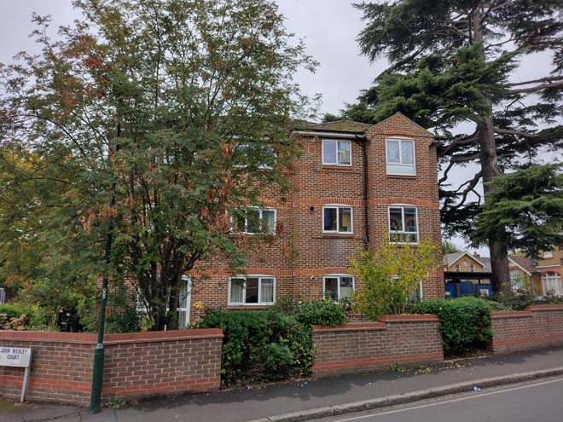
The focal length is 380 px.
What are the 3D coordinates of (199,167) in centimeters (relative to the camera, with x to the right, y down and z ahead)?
(-153, -81, 712)

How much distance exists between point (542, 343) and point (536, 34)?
673 inches

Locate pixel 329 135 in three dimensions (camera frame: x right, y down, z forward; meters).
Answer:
(2.18, -3.44, 17.31)

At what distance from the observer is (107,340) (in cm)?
674

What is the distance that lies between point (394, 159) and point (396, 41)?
8.81 meters

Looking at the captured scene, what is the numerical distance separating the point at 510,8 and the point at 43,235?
2448 centimetres

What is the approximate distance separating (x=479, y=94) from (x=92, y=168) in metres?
17.1

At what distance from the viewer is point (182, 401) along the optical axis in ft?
22.5

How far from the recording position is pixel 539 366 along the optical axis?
30.9 ft

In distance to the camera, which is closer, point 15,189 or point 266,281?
point 15,189

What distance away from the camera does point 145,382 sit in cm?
689

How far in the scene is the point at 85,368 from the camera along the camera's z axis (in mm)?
6637

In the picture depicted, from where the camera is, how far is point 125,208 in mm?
6684

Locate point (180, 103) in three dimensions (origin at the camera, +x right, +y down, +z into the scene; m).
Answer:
(-2.02, -2.15, 7.65)

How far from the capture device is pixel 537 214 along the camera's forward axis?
46.1 ft

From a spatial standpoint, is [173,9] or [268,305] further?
[268,305]

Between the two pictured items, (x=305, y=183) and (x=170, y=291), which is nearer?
(x=170, y=291)

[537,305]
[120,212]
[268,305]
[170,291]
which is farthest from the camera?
[268,305]

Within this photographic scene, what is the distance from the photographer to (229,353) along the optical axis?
25.5 ft

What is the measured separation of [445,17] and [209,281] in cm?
1955

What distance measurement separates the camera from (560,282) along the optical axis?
40625 millimetres

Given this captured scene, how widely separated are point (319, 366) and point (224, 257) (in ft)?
11.1

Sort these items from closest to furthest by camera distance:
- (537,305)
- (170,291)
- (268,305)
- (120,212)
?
1. (120,212)
2. (170,291)
3. (537,305)
4. (268,305)
